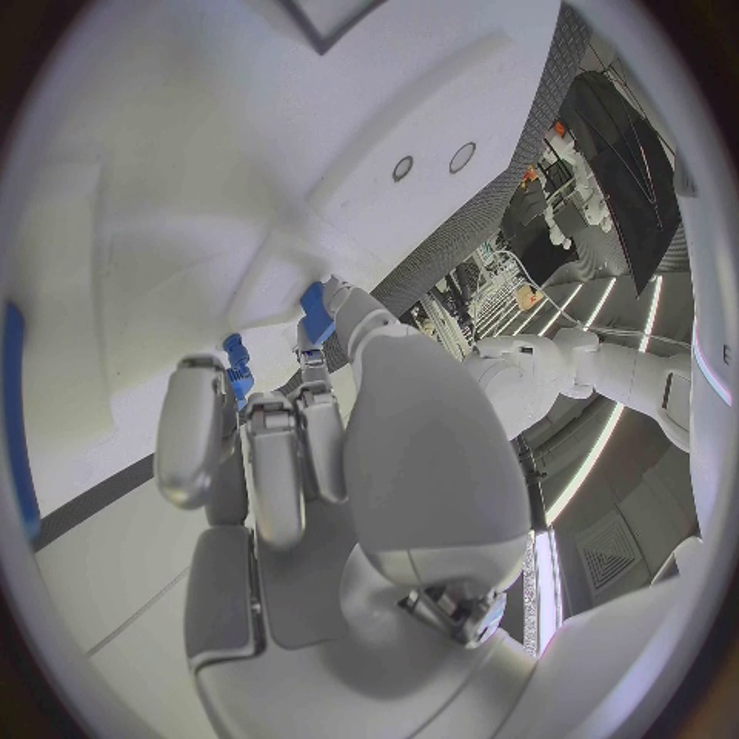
Q: Can you tell how far the point at (222, 173) is from the camera in metres?
A: Depth: 0.044 meters.
Q: how far away is the point at (314, 262) from the point at (267, 260)
Measure in metres.
A: About 0.034 meters, straight-line.
Q: is the camera less than 0.04 meters away from the point at (267, 260)
A: nope
Q: distance camera the point at (308, 293)
Measure in metres.
A: The camera is 0.137 meters from the point at (308, 293).
Q: which is deeper the point at (379, 153) or the point at (314, 262)
A: I think the point at (314, 262).
Q: I need to know which is nearer the camera, the point at (330, 245) or the point at (270, 331).
A: The point at (330, 245).
Q: For the log: distance between the point at (379, 153) and the point at (222, 173) in metres?
A: ~0.063 meters
